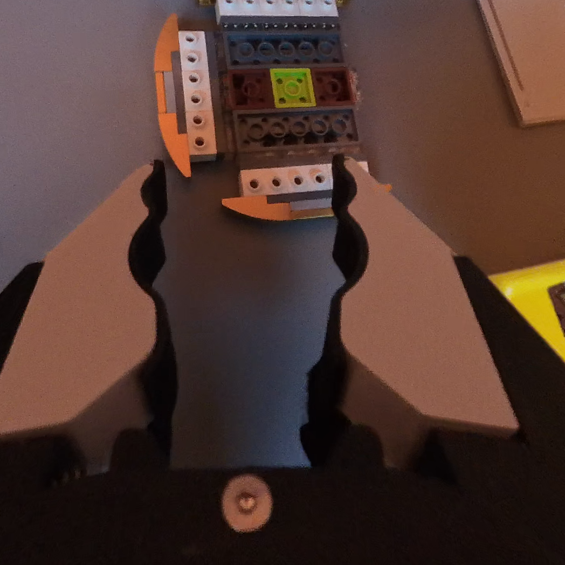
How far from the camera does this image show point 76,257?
91 millimetres

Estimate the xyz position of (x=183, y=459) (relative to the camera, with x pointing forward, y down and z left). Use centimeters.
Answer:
(15.0, 5.4, 3.3)

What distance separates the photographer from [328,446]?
0.532ft

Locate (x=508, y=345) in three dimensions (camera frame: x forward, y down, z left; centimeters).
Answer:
(7.9, 0.9, -3.7)

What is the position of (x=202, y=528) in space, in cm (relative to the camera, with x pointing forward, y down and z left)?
(5.4, 2.6, 0.9)

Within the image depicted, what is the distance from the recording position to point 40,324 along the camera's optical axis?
78 millimetres

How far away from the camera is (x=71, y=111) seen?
142 millimetres

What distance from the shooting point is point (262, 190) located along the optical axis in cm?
15.1

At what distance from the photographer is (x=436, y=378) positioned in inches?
2.91

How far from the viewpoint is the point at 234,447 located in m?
0.155

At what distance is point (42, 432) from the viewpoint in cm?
6.5

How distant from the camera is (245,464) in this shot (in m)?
0.155
